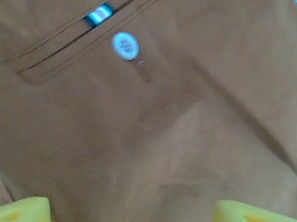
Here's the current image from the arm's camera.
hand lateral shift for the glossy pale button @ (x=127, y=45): left: 4 millimeters
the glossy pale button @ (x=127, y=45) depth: 227 millimeters
